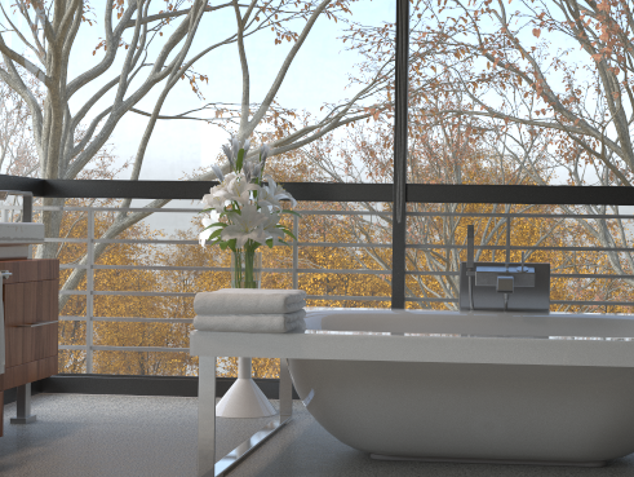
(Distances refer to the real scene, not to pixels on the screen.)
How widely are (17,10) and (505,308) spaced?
14.4 ft

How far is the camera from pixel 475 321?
481cm

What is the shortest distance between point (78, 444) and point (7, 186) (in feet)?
5.00

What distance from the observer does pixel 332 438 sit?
183 inches

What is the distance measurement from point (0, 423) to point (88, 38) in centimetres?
455

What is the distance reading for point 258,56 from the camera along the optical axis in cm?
778

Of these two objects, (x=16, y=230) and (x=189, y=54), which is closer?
(x=16, y=230)

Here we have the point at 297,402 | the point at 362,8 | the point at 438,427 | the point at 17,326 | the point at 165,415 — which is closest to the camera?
the point at 438,427

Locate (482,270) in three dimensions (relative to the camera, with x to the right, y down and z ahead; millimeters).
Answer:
(724, 141, 4973)

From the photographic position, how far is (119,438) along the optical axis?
4661 millimetres

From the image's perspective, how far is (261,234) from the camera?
202 inches

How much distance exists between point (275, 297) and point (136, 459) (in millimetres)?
933

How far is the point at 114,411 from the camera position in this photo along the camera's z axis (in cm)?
535

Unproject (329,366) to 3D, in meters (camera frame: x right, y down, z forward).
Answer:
(0.05, 0.45, 4.01)

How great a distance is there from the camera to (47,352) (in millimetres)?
4793

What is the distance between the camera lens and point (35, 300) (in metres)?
4.68

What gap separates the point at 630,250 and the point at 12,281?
551 centimetres

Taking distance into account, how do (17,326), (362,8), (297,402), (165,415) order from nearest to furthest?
(17,326) → (165,415) → (297,402) → (362,8)

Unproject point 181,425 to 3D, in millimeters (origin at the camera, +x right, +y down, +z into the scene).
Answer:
(-574, 801, 4965)

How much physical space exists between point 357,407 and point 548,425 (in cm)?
67

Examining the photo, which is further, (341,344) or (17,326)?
(17,326)

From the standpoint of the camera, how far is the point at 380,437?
13.4 feet

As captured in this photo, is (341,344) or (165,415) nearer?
(341,344)
